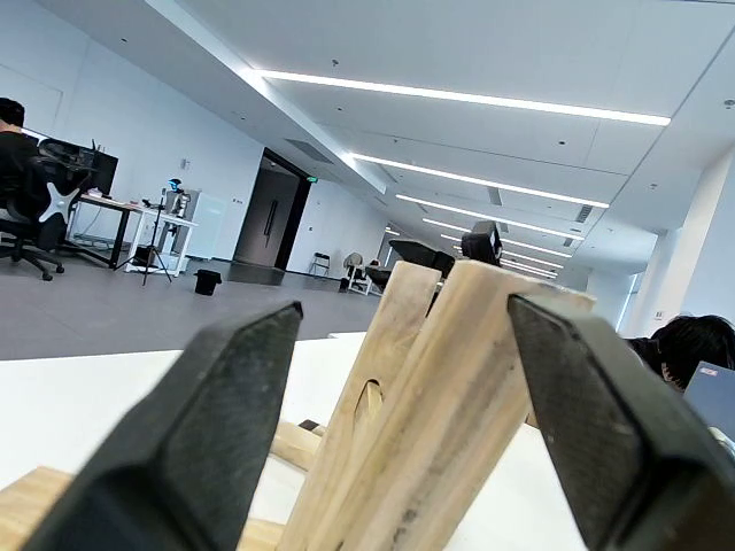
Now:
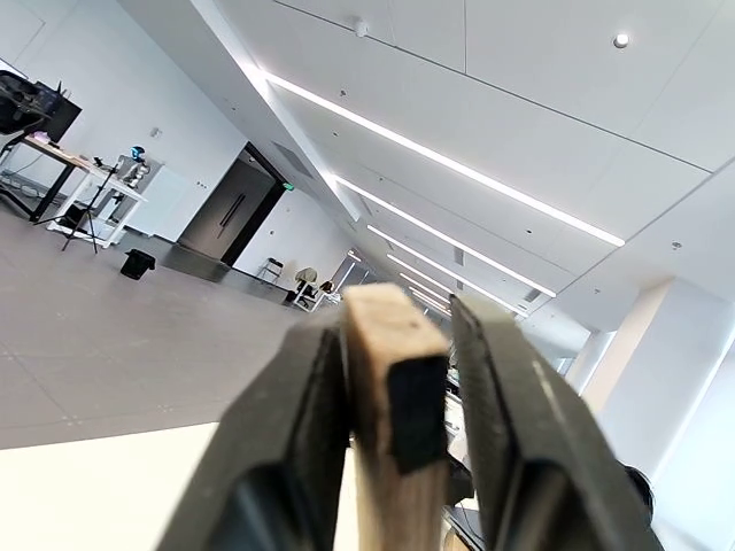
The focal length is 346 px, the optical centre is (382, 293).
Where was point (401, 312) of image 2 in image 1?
moved
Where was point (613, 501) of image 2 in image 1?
on the gripper
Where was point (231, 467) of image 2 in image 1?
on the gripper
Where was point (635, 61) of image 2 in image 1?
out of view
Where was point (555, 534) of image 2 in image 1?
on the gripper
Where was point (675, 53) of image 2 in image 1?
out of view
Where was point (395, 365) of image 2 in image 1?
moved
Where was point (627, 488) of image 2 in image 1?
on the gripper
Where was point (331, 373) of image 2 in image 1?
on the gripper
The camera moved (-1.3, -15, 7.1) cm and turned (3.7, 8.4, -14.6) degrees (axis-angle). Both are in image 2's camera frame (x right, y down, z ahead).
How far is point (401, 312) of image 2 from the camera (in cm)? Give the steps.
In image 1: it moved, so can't triangulate
Estimated depth ≈ 8.0 cm
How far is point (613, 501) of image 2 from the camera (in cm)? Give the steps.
In image 1: it moves with the camera, so can't triangulate
Estimated depth ≈ 4.7 cm
